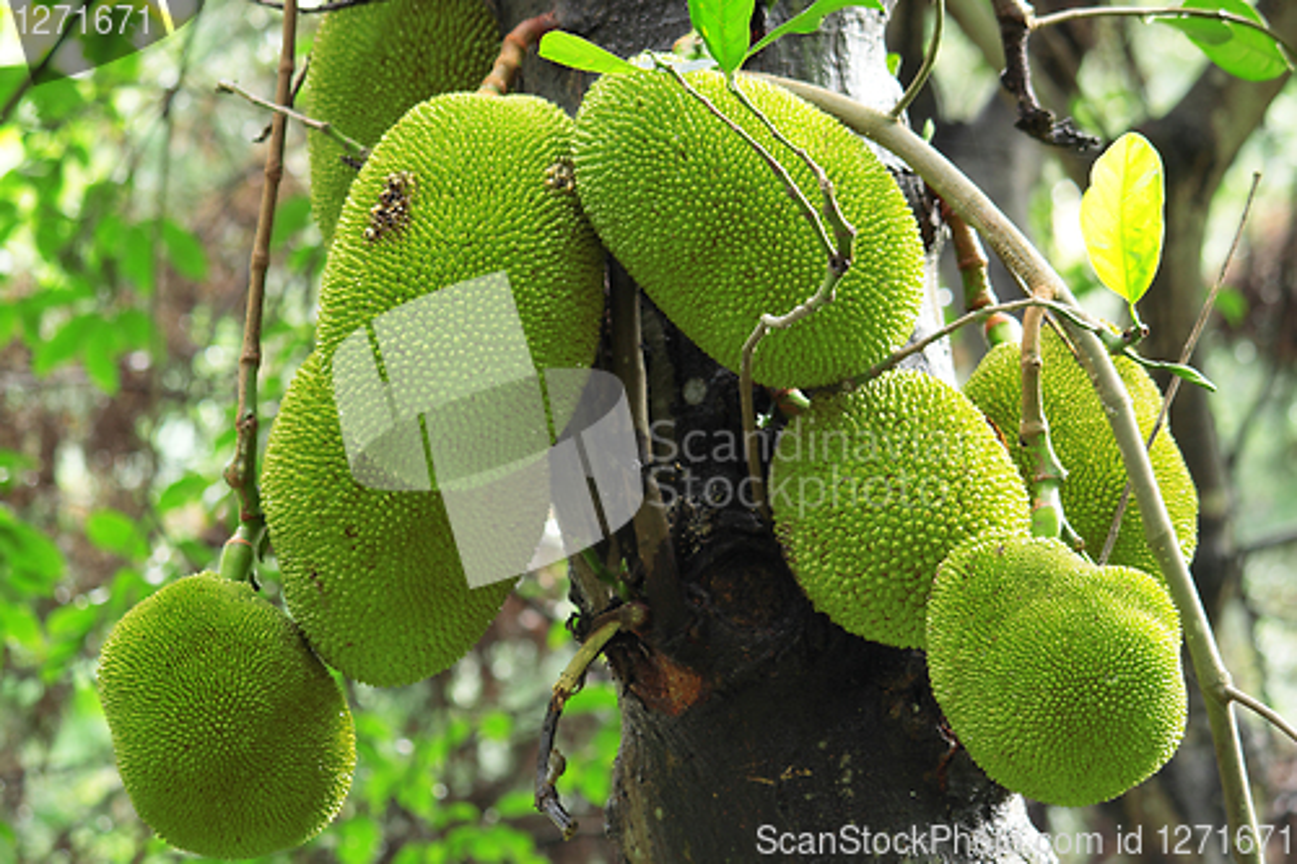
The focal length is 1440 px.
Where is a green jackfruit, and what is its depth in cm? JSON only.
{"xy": [745, 224], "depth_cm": 102.2}
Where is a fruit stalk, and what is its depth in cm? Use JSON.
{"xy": [1038, 434], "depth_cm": 109.3}
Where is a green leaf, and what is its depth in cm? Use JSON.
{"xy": [1124, 216], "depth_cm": 101.5}
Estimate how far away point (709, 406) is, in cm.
115.4
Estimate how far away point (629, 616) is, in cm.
108.6
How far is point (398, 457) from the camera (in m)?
1.04
